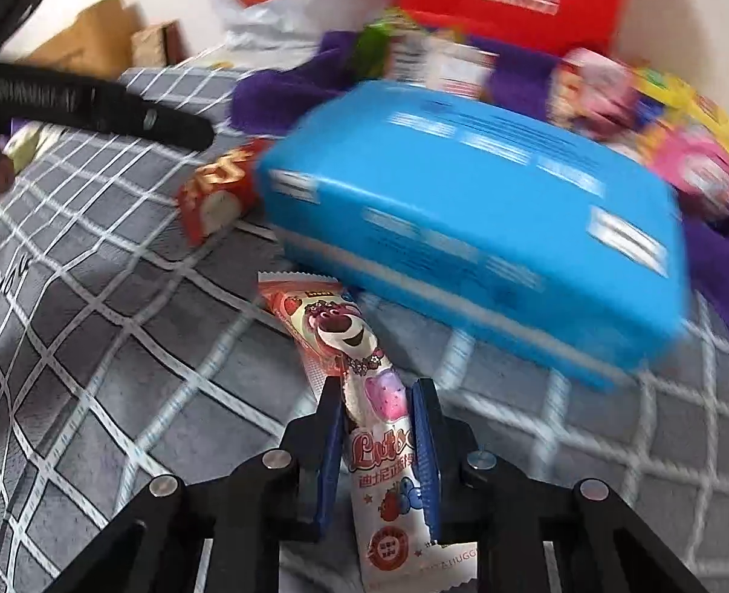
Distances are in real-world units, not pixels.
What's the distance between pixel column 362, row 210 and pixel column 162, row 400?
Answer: roughly 10.3 cm
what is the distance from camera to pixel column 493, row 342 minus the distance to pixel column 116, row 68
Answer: roughly -48.5 cm
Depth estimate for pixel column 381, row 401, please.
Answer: roughly 11.2 cm
